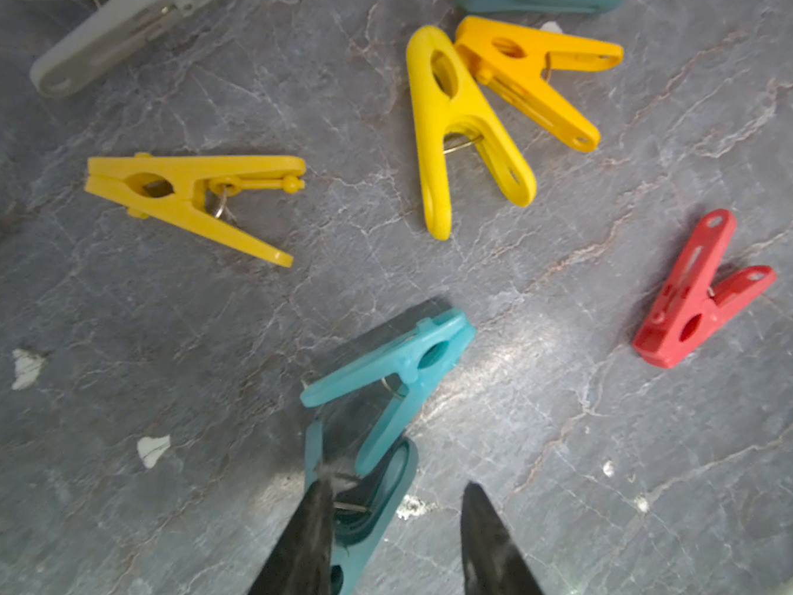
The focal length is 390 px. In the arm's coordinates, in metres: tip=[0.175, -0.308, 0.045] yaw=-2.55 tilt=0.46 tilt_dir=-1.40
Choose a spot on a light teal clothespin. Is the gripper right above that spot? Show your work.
Light teal clothespin: at (358, 528)
Spot straight below the gripper: (376, 448)
Error right in the image ≈ -0.005 m
Error up in the image ≈ -0.024 m
Image right, in the arm's axes = (cos(yaw), sin(yaw)) = (cos(-2.55), sin(-2.55)) = (-0.830, -0.558)
Image up, in the arm's axes = (-sin(yaw), cos(yaw)) = (0.558, -0.830)
Move = error right × image right + error up × image up = -0.005 × (-0.830, -0.558) + (-0.024) × (0.558, -0.830) = (-0.009, 0.023) m
Target = tip + move = (0.175, -0.308) + (-0.009, 0.023) = (0.166, -0.285) m
Length of the move = √((-0.009)² + 0.023²) = 0.025 m
Lined up (within 0.02 m)? 0.025 ≥ 0.02, so no
